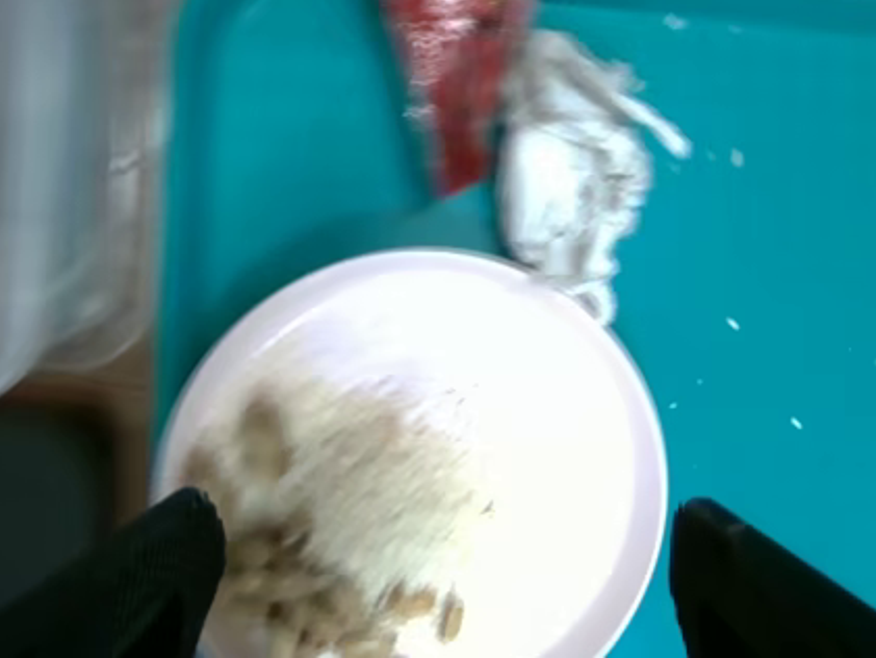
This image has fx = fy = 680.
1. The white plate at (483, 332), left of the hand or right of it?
right
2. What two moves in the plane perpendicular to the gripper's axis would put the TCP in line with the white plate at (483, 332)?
right: 1.4 centimeters and down: 5.6 centimeters
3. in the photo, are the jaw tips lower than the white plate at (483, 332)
yes
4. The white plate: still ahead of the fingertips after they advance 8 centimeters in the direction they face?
yes
